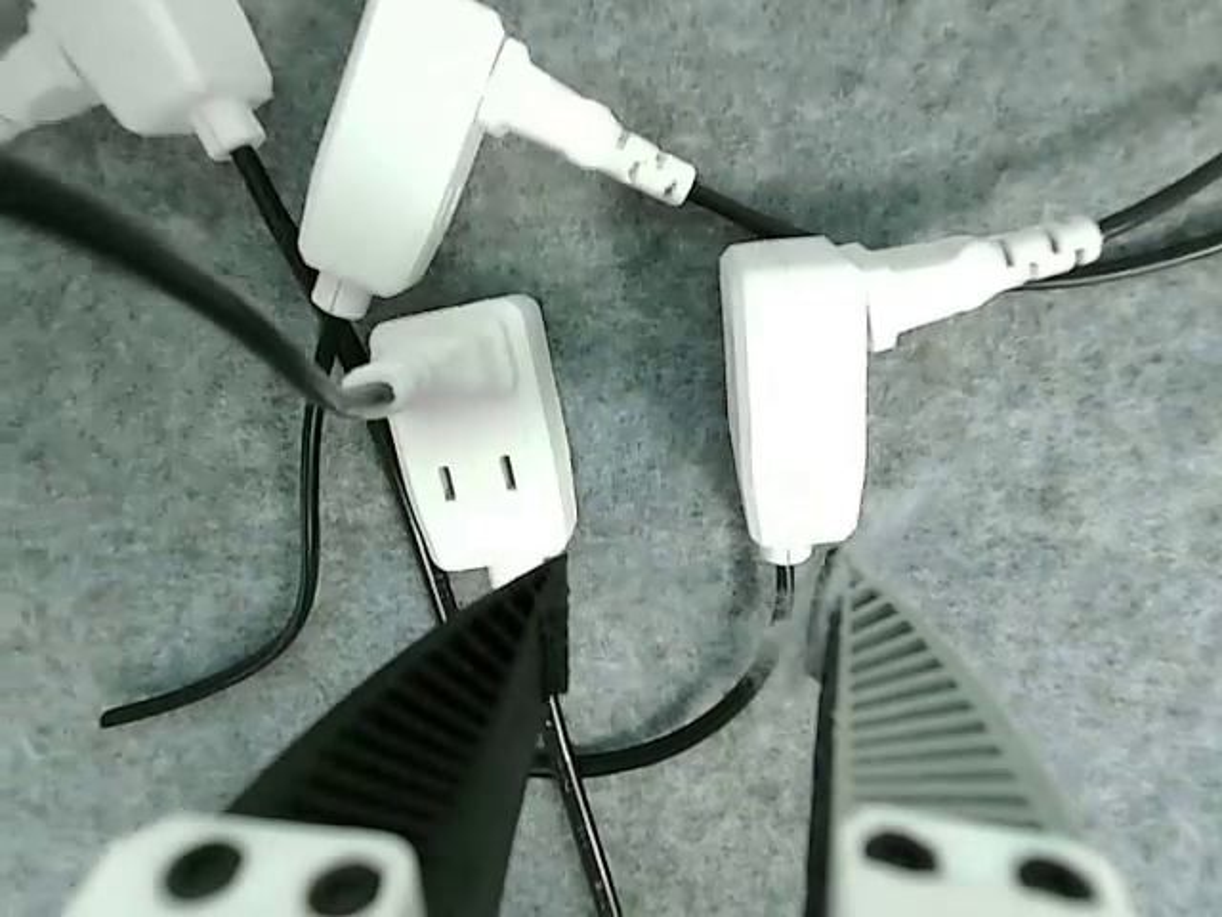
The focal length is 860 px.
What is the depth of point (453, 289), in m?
0.17
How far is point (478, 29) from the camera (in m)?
0.13
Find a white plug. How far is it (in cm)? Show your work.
Location: (478, 425)
Edges: (401, 461), (564, 427)
Span in pixels = √((564 − 401)² + (461 − 427)²) = 167 px
Physical span ≈ 3.1 cm
Depth = focal length × physical span ÷ span in pixels = 860 × 3.1 ÷ 167 = 16.0 cm
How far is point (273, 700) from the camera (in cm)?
19.8
